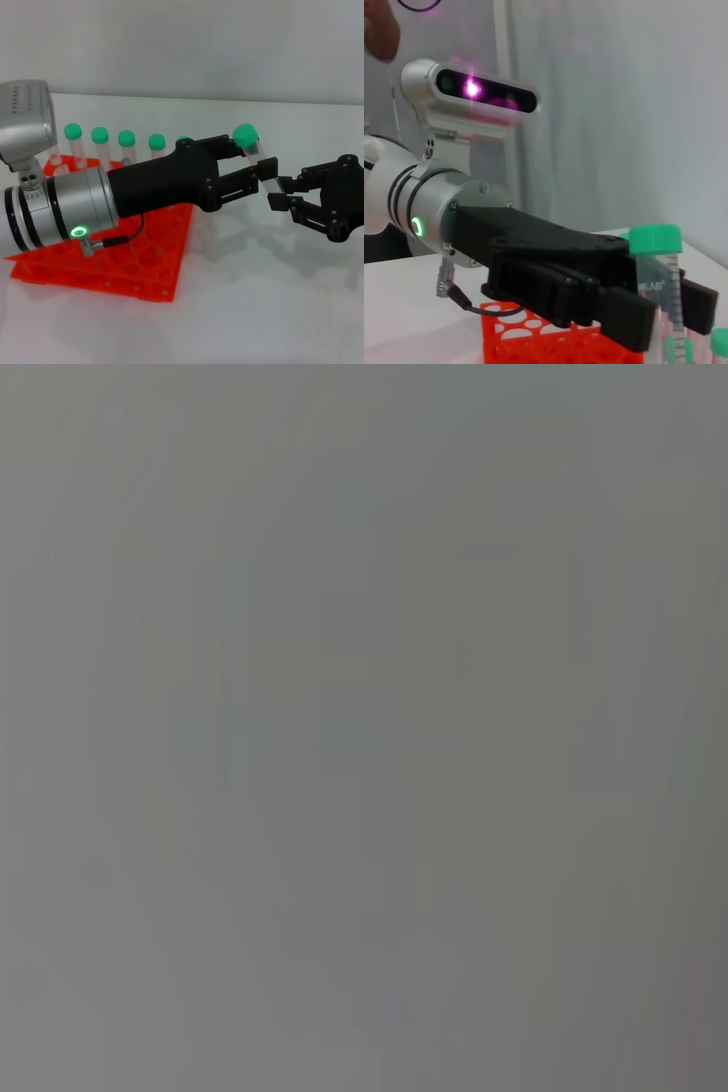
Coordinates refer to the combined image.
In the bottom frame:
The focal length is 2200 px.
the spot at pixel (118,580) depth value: 0.58 m.
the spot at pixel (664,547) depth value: 0.72 m.
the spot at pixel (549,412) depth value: 0.67 m.
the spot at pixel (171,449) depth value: 0.58 m.
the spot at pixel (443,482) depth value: 0.64 m.
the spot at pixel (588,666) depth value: 0.71 m.
